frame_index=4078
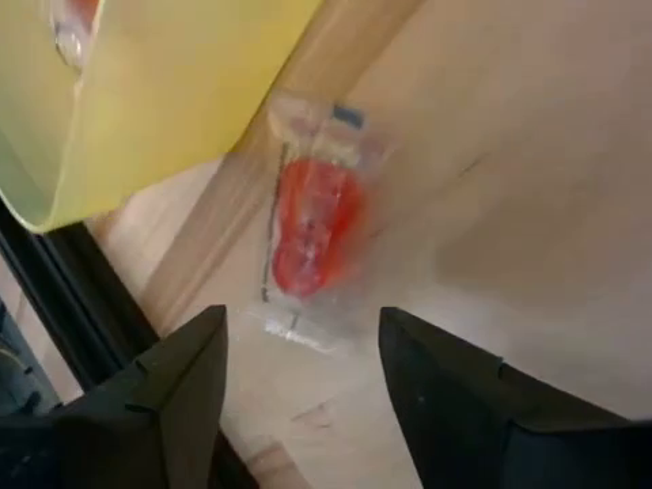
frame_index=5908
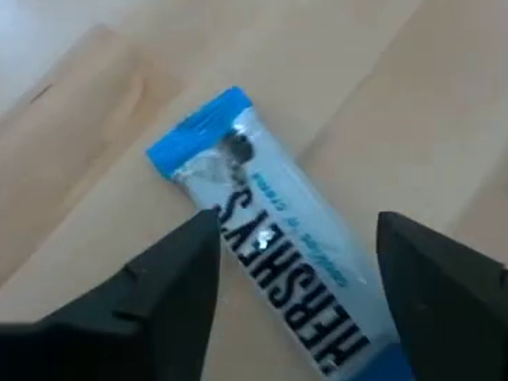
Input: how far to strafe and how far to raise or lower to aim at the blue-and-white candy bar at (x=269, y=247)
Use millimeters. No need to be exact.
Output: 7 millimetres to the left, 10 millimetres down
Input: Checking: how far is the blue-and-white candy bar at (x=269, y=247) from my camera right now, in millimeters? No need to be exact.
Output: 122 millimetres
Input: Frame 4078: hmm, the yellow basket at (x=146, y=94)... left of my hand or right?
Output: left
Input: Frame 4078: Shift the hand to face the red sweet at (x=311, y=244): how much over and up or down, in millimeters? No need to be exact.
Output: 4 millimetres to the right, 11 millimetres up
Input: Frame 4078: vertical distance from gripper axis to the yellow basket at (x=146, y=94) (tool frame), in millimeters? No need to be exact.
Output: 54 millimetres up
